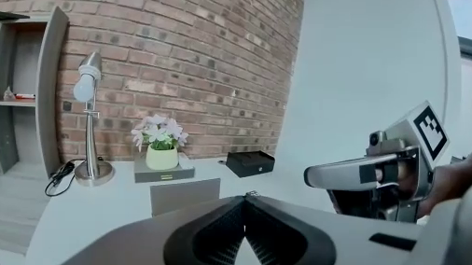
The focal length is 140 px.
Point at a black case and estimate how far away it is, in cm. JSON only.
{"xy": [247, 163], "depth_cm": 68.1}
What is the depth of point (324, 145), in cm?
89.8
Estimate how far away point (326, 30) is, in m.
0.862
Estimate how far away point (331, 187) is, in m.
0.122
